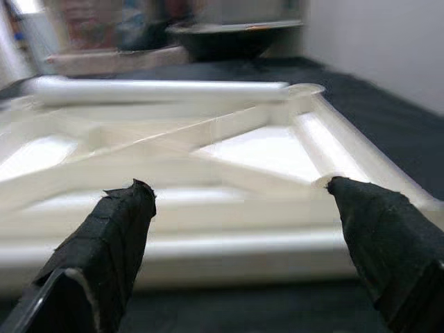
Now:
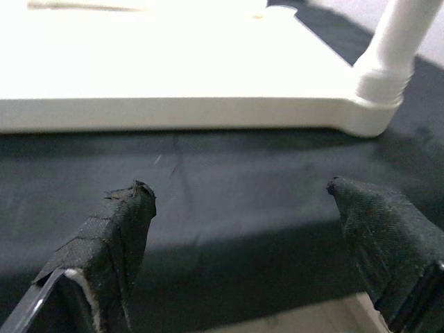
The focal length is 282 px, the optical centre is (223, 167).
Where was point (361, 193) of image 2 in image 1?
on the gripper
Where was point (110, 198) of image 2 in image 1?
on the gripper
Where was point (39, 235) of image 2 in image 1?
out of view
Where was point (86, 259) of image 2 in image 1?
on the gripper
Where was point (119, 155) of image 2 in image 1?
hidden
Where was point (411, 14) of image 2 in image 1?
out of view
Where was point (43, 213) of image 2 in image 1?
out of view
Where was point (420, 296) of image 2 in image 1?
on the gripper
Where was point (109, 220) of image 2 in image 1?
on the gripper
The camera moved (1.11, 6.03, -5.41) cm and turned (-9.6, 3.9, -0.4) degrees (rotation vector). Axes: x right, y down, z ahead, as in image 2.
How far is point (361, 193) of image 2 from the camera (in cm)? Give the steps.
In image 1: it moves with the camera, so can't triangulate
Depth by eye ≈ 8.7 cm
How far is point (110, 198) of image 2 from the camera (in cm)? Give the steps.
In image 1: it moves with the camera, so can't triangulate
Depth by eye ≈ 8.4 cm
